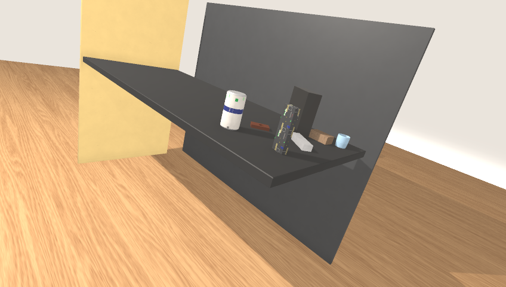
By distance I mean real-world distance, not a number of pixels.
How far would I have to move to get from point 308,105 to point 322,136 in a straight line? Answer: ~13.4 cm
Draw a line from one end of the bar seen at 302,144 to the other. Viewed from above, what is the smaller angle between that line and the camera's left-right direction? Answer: ~78°
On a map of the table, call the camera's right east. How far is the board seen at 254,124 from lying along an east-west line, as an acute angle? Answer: ~4°
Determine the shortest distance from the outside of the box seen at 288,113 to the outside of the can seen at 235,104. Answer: ~14.9 cm
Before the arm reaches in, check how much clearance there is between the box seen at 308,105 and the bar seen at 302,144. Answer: ~1.9 cm
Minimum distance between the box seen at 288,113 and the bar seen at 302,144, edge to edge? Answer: ~9.5 cm
